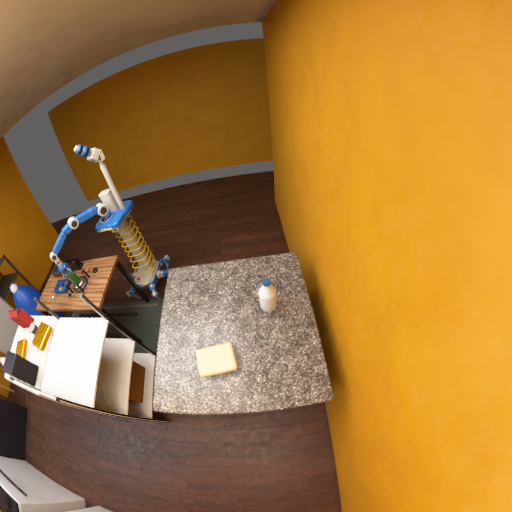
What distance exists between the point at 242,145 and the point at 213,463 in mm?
5319

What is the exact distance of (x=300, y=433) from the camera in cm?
143.8

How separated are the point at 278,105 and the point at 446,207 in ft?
7.035

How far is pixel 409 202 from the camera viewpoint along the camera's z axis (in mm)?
488

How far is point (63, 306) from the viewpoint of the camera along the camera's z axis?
1.503 m

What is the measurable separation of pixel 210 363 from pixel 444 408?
1.076 metres

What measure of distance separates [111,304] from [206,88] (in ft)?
13.795

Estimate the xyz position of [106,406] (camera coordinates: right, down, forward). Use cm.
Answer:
(-106.7, 107.4, 105.4)

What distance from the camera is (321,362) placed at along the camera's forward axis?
1075 millimetres

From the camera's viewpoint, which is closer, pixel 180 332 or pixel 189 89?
pixel 180 332

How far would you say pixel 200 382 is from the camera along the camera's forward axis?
1053 mm

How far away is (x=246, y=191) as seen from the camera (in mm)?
3960

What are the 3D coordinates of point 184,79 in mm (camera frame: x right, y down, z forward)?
(-1408, -3477, 3202)

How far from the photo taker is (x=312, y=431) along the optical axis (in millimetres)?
1436

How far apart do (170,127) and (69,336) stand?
4.408 metres

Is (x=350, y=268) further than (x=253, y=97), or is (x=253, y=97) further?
(x=253, y=97)

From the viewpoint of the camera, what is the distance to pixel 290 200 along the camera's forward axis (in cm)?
226.4

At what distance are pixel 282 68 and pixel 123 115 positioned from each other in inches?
157.05

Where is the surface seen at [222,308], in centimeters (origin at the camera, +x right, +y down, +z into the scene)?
(-21.4, 33.5, 136.9)

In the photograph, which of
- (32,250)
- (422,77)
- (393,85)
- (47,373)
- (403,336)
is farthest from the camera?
(32,250)

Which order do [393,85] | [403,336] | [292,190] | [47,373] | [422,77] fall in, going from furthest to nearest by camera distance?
[292,190] > [47,373] > [403,336] > [393,85] > [422,77]

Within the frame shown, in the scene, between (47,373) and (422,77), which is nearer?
(422,77)

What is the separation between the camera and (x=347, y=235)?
96.5 centimetres
